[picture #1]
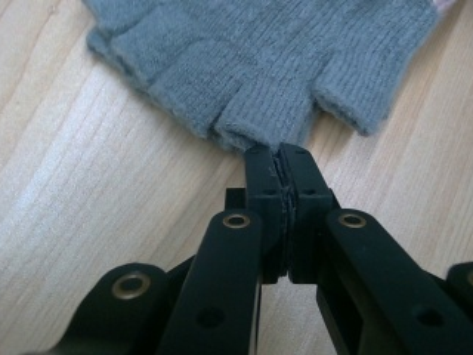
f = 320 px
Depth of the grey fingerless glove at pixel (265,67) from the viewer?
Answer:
Approx. 4.5 in
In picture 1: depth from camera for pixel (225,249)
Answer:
Approx. 2.6 in
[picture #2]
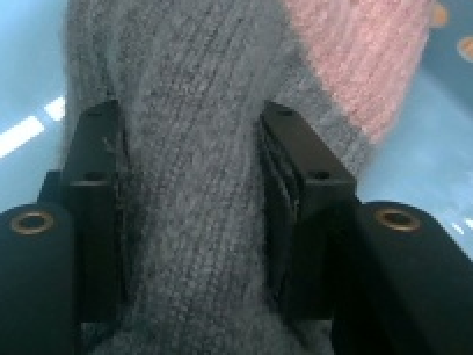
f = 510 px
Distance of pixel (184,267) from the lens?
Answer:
Approx. 3.4 in
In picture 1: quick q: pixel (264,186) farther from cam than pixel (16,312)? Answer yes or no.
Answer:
No
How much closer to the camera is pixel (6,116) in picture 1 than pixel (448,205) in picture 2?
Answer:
1.9 in
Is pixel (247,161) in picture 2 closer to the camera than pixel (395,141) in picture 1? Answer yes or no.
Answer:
Yes
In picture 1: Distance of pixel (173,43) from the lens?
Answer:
Approx. 4.6 in
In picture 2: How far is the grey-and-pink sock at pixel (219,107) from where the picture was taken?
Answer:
Approx. 3.7 in
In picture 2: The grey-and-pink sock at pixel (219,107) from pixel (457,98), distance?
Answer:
Approx. 4.1 in
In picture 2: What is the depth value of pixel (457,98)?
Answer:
Approx. 6.7 in
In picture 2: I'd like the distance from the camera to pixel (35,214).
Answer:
Approx. 2.9 in
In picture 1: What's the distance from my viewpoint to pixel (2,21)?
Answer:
Approx. 5.0 in
